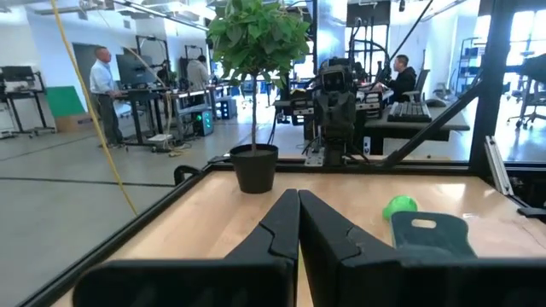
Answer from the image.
What depth would a depth sensor at the camera report for pixel 198,87?
A: 5.30 m
B: 2.61 m
C: 10.78 m
D: 1.28 m
Answer:
A
depth of pixel 10,118
A: 1.32 m
B: 5.21 m
C: 3.30 m
D: 2.09 m
Answer:
B
Please tell me whether pixel 264,175 or pixel 29,68 is farther from the camera.
A: pixel 264,175
B: pixel 29,68
Answer:
B
depth from camera for pixel 151,100
A: 2.66 m
B: 8.30 m
C: 4.70 m
Answer:
C
Report the point-to-point distance between pixel 485,58 and pixel 29,68.
A: 4.06 m
B: 6.93 m
Answer:
B
Give me the range from the camera to pixel 485,58.
A: 0.63 m
B: 0.97 m
Answer:
A
Pixel 8,160 — depth?
A: 16.05 m
B: 8.35 m
C: 4.35 m
Answer:
C
